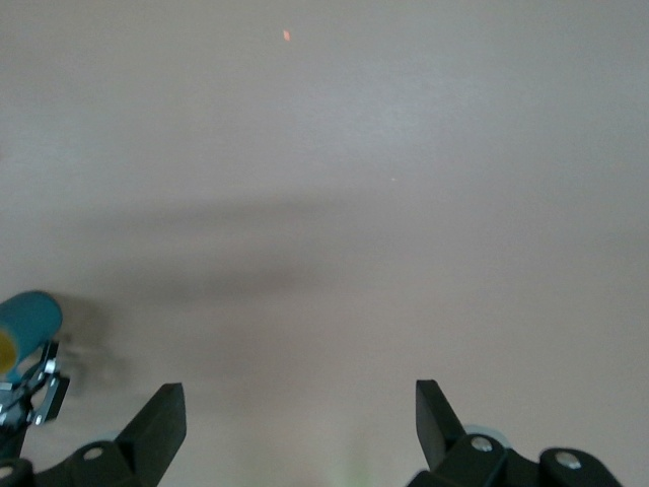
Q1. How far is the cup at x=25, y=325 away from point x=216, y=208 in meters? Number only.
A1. 0.289

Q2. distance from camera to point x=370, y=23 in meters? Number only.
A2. 0.491

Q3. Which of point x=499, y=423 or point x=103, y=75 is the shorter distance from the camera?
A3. point x=103, y=75

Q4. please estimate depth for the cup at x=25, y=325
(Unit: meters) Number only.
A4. 0.508

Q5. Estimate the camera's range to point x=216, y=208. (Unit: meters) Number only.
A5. 0.544

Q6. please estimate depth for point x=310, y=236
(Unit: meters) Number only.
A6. 0.554

